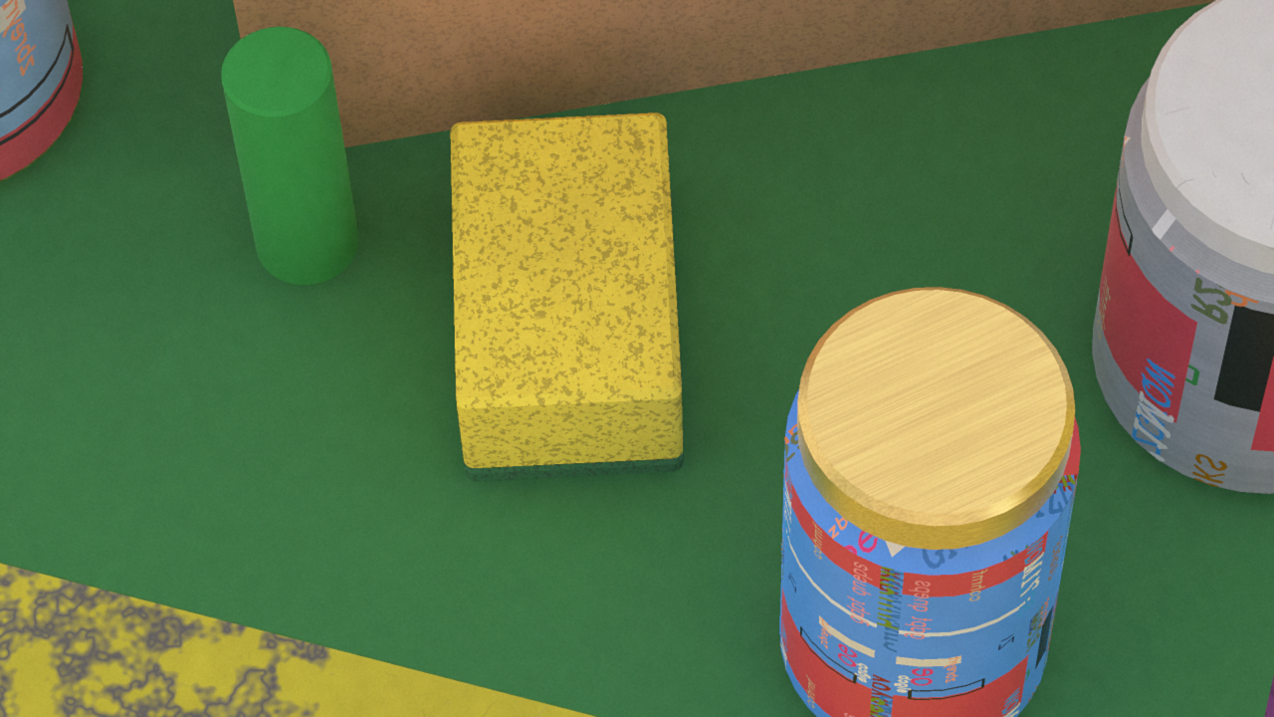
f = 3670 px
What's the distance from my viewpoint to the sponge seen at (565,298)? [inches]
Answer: About 36.4 inches from the camera.
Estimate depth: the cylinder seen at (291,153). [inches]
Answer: Roughly 36.3 inches from the viewpoint.
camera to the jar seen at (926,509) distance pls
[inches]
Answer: The depth is 31.5 inches.
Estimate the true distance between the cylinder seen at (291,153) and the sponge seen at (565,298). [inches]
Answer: About 3.1 inches.
